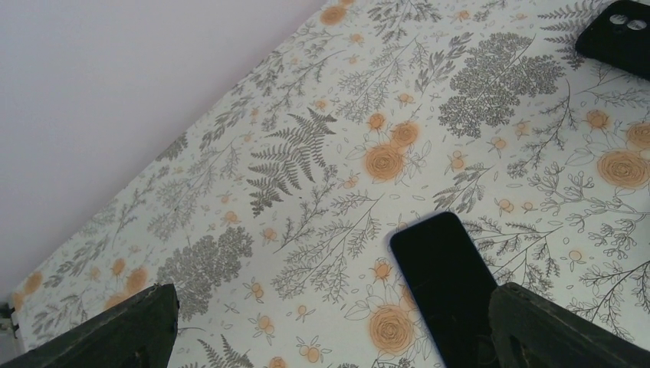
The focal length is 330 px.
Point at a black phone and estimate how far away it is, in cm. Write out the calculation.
Position in the image: (448, 276)
Edge pixels: (421, 312), (493, 278)
Apparent size = √((493 − 421)² + (312 − 278)²) = 80 px
Physical size ≈ 7.0 cm
Distance from the camera = focal length × physical size ÷ apparent size = 330 × 7.0 ÷ 80 = 28.9 cm
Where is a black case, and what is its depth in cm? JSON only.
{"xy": [612, 41], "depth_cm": 35.0}
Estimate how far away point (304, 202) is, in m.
0.381
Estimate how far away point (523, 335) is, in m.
0.079
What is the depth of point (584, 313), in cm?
26.6
